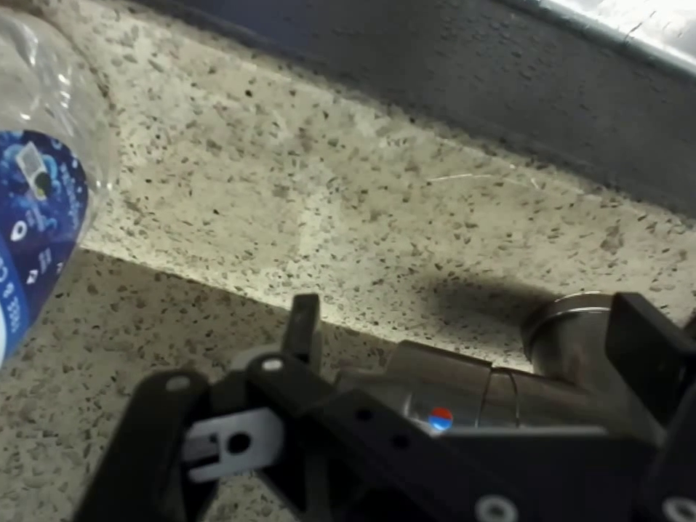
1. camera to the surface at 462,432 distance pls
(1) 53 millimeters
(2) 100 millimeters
2
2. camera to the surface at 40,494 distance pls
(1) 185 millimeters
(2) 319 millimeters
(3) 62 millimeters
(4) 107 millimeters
1
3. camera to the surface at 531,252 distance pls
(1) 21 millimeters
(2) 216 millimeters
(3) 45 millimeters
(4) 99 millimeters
2
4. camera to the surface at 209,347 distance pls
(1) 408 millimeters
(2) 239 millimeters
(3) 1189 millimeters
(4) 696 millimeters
2
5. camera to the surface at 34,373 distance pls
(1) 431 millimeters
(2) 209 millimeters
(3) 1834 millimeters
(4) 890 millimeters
2
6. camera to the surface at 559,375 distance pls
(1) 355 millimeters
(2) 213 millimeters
2
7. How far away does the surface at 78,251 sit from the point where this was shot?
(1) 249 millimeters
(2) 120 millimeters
1
